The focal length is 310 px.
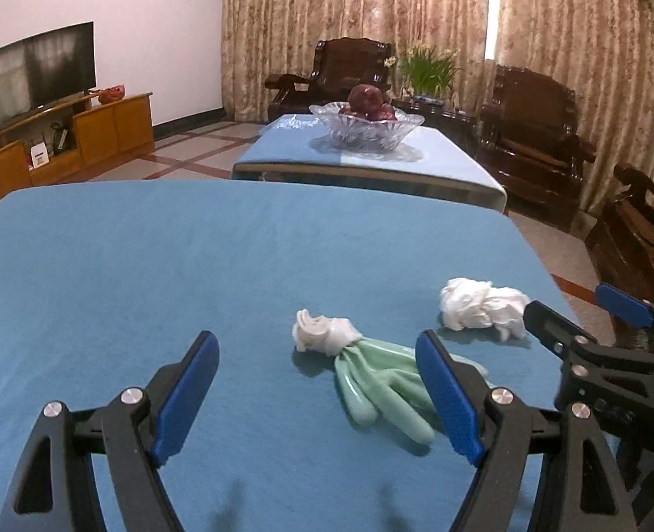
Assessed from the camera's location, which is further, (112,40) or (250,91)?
(250,91)

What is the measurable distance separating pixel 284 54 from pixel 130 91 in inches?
66.35

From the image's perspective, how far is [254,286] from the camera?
0.924ft

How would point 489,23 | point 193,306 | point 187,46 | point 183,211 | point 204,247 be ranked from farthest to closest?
point 187,46
point 489,23
point 183,211
point 204,247
point 193,306

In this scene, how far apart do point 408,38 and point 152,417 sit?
115.45 inches

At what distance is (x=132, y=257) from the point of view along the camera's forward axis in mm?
305

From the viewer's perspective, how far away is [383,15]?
6.608ft

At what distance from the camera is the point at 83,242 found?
323 mm

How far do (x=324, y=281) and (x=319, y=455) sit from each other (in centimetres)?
16.7

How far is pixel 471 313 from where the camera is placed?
0.767 ft

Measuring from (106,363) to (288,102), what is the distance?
8.274 feet

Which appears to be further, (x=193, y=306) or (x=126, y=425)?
(x=193, y=306)

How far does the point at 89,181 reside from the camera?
183.8 cm

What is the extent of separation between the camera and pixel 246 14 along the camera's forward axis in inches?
101.17

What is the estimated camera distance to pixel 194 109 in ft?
10.149

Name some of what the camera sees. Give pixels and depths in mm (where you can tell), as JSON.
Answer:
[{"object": "glass fruit bowl", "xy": [365, 129]}, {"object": "wooden cabinet", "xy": [43, 132]}, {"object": "white cuff", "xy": [330, 334], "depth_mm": 208}, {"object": "crumpled white tissue", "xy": [481, 308], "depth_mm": 236}, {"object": "blue table", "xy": [117, 280], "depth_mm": 272}]

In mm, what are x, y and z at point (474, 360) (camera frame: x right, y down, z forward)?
(122, 79, 223)

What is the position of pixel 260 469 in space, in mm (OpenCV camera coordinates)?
(-39, 123, 151)
